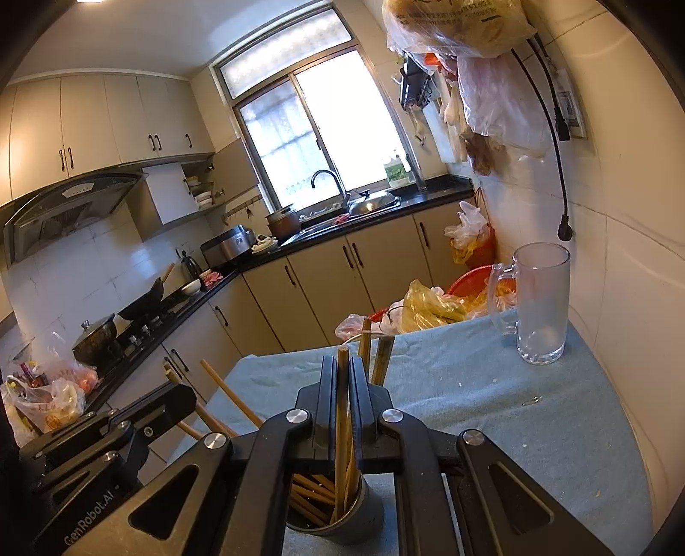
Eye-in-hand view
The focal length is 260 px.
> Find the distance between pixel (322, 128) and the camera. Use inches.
65.8 in or so.
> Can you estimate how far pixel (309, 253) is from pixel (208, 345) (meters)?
About 0.744 m apart.
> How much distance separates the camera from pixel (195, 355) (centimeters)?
Roughly 114.0 cm from the viewpoint.
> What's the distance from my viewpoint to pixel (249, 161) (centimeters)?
About 178.7 cm from the camera.
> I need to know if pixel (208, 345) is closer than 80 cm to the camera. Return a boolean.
False
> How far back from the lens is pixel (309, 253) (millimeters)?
1452 mm.
